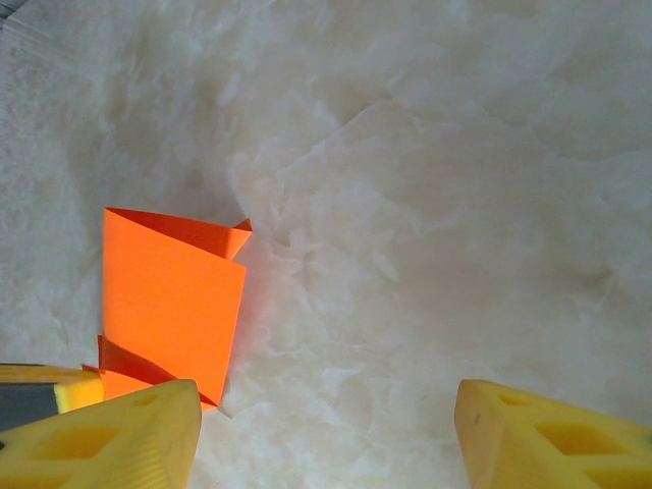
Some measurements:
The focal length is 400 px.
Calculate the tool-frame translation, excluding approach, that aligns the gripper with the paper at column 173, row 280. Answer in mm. 88 to the left, 45 down
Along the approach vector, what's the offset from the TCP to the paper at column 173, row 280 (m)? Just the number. 0.13
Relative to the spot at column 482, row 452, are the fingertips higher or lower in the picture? higher
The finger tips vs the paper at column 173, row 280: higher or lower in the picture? lower
